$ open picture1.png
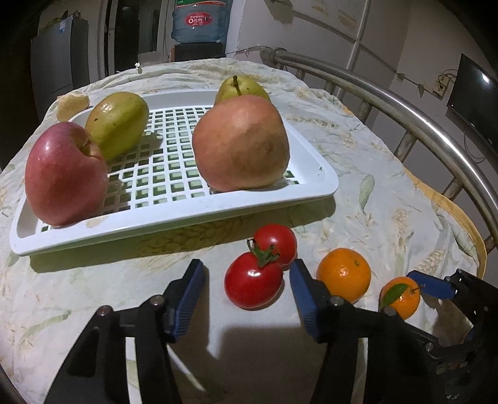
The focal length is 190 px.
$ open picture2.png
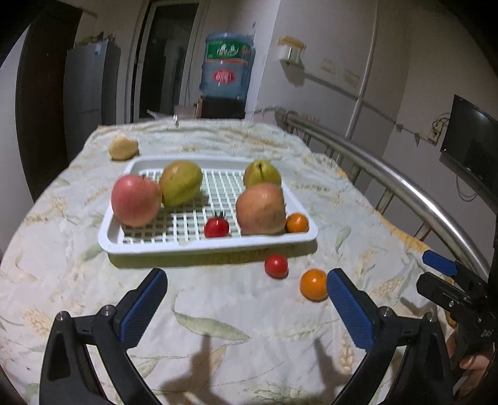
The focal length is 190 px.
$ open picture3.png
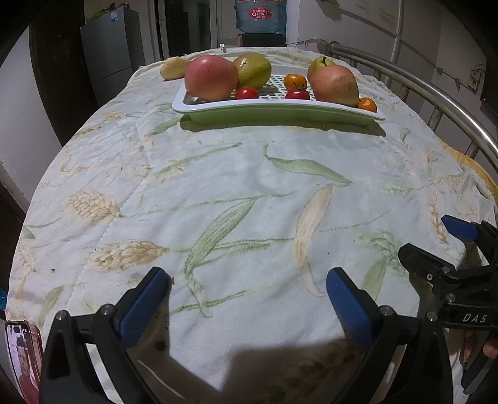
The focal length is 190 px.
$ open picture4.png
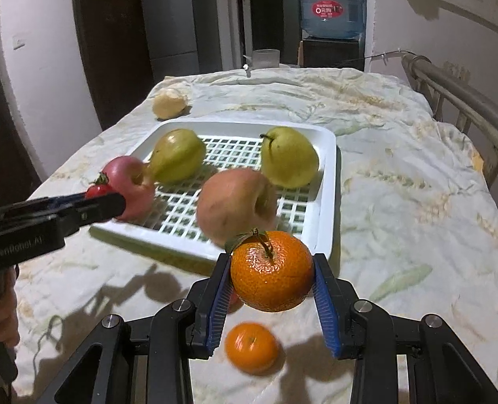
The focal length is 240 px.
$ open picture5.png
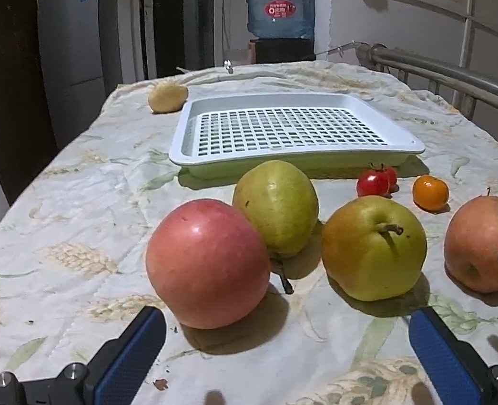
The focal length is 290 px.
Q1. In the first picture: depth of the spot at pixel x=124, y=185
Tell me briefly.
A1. 14.6 cm.

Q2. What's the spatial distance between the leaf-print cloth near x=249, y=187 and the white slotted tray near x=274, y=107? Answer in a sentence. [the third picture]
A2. It's about 11.2 cm.

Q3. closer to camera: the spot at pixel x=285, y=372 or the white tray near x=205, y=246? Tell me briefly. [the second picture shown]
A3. the spot at pixel x=285, y=372

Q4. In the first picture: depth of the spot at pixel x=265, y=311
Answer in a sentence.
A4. That's 10.9 cm.

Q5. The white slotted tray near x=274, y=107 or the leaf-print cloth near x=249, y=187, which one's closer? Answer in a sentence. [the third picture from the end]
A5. That would be the leaf-print cloth.

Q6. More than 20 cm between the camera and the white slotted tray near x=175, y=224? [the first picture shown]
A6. no

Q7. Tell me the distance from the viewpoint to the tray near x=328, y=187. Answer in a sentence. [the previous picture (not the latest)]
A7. I'd estimate 25.9 cm.

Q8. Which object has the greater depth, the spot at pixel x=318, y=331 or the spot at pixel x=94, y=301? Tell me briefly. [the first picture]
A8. Farther: the spot at pixel x=94, y=301

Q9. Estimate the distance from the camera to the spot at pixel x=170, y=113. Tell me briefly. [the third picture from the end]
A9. Depth: 23.1 cm.

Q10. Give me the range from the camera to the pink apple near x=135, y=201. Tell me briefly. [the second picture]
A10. Approximately 20.8 cm.

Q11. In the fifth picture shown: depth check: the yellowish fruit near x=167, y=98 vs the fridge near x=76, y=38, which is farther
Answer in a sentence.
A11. I think the fridge.

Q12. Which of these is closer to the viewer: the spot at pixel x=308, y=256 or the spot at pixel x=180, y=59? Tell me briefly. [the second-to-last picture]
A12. Should be the spot at pixel x=308, y=256.

